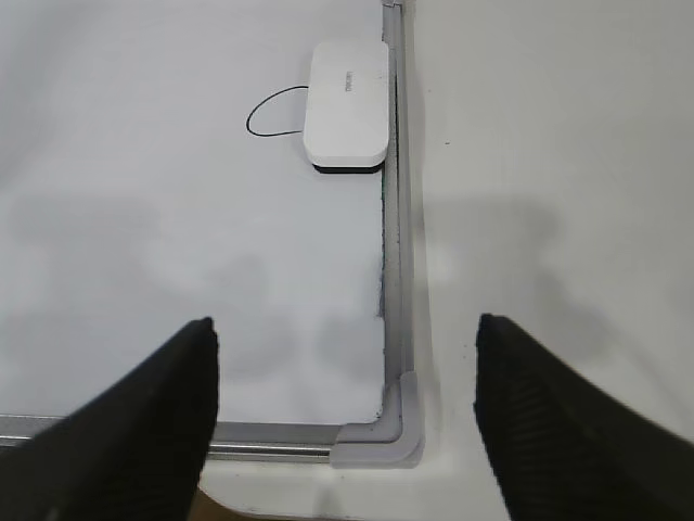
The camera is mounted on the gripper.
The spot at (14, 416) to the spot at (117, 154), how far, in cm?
19.8 cm
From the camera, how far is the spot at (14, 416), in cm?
29.4 cm
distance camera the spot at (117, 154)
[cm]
40.8 cm
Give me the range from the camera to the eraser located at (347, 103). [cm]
39.6 cm
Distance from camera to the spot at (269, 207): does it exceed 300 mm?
yes
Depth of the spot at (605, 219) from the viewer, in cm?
37.2 cm
